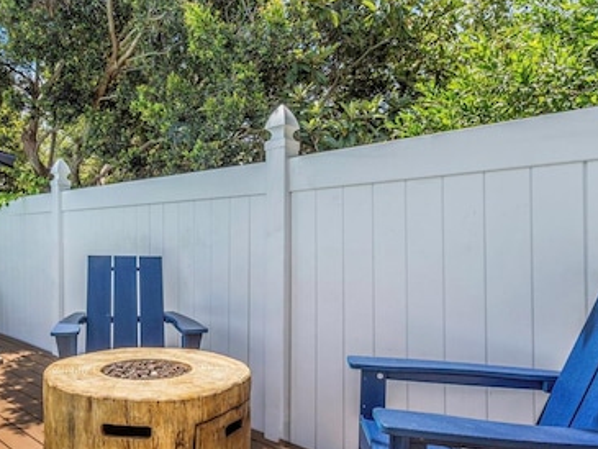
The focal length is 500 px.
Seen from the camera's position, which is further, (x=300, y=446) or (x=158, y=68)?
(x=158, y=68)

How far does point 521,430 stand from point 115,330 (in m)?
2.31

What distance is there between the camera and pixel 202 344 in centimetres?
306

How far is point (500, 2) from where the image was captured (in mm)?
6035

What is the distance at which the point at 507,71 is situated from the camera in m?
2.84

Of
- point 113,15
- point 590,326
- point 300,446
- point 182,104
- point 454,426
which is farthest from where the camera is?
point 113,15

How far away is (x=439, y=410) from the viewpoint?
2158mm

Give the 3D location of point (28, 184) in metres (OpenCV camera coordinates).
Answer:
(-2.80, -0.42, 4.84)

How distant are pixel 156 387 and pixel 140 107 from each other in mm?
2804

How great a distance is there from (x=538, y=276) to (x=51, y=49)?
4433 mm

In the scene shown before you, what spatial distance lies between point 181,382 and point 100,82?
4.15 m

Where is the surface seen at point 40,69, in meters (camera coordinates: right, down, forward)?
(-2.67, -1.60, 4.85)

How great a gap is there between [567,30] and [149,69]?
286 centimetres

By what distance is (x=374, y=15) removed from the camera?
350 centimetres

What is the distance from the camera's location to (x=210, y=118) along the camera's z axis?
3474 millimetres

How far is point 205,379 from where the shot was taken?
5.09 feet

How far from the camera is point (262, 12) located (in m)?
3.22

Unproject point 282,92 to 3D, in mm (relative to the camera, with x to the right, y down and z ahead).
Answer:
(-136, -917, 3562)

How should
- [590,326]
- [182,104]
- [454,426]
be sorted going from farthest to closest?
1. [182,104]
2. [590,326]
3. [454,426]

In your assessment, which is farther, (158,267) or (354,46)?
(354,46)

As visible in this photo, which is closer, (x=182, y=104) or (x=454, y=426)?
(x=454, y=426)

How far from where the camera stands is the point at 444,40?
3939 mm

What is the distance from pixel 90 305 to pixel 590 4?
3225mm
